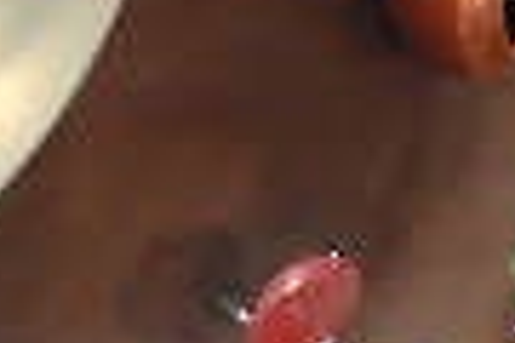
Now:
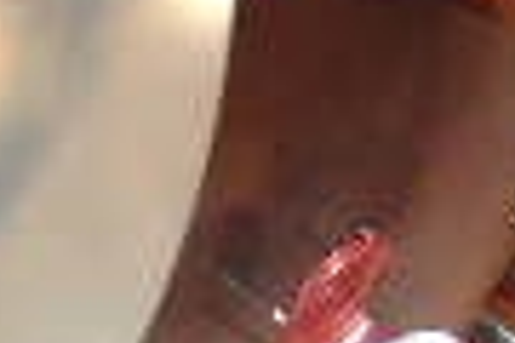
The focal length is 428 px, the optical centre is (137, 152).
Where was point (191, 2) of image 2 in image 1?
out of view
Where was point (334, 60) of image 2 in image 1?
[317, 107]
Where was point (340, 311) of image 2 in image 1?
[307, 334]
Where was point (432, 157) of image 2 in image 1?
[416, 226]
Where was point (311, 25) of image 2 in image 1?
[297, 72]
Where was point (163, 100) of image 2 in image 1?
out of view
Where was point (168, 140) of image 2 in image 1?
out of view
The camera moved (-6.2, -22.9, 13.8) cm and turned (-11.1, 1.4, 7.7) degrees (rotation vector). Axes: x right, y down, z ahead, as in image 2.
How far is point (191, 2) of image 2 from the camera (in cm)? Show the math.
In image 1: out of view, so can't triangulate
Depth by eye ≈ 13.1 cm
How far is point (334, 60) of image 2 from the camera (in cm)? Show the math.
In image 1: (317, 107)
Lens distortion: too large to triangulate
Depth by eye ≈ 128.6 cm
